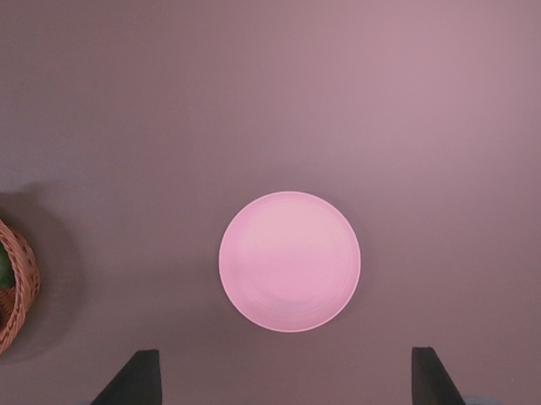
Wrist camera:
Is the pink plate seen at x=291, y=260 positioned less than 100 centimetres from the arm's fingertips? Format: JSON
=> {"answer": true}
